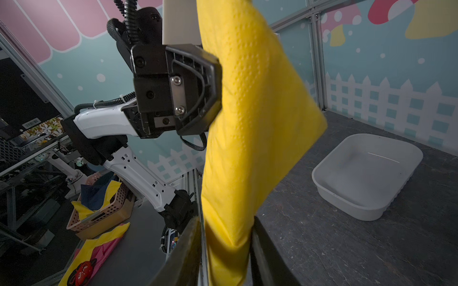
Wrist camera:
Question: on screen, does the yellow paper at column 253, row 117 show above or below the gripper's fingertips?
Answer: above

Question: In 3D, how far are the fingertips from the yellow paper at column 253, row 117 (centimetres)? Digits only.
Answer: 7.0

